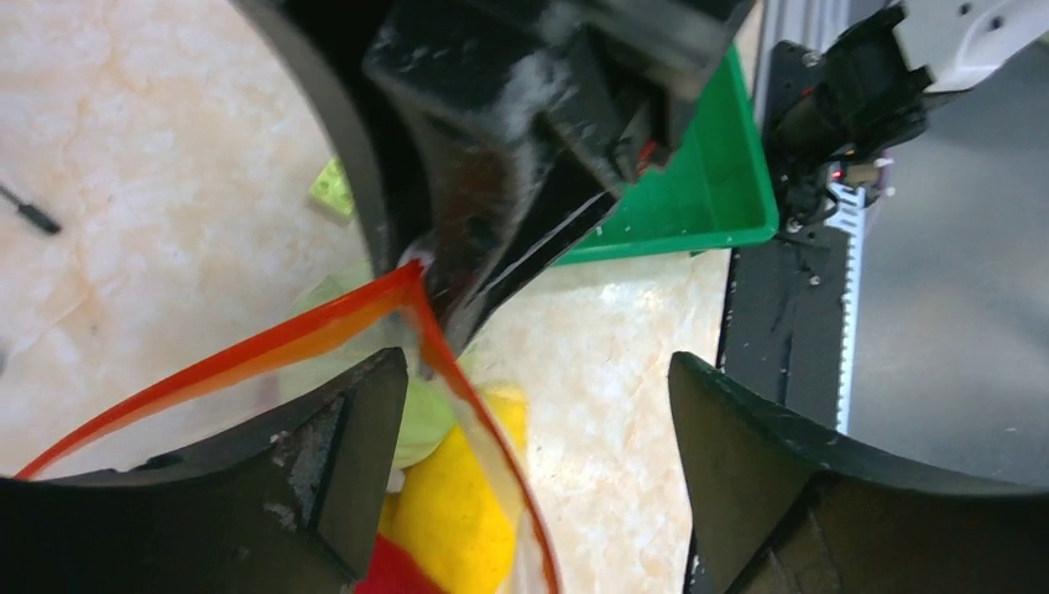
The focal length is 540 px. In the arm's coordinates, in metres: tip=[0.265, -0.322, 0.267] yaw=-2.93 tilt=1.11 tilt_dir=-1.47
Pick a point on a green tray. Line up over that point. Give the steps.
Green tray: pixel (697, 207)
Going straight down, the gripper lands at: (459, 399)
Error right in the picture: about 0.199 m
Error up in the picture: about 0.166 m
Picture right, in the arm's axes = (cos(yaw), sin(yaw)) = (cos(-2.93), sin(-2.93)) = (-0.978, -0.210)
Picture up, in the arm's axes = (-sin(yaw), cos(yaw)) = (0.210, -0.978)
Move = error right * picture right + error up * picture up = 0.199 * (-0.978, -0.210) + 0.166 * (0.210, -0.978) = (-0.160, -0.204) m
Target = tip + move = (0.265, -0.322) + (-0.160, -0.204) = (0.105, -0.526) m
Length of the move = sqrt((-0.160)^2 + (-0.204)^2) = 0.259 m
Lined up to begin with (within 0.02 m)? 0.259 >= 0.02, so no
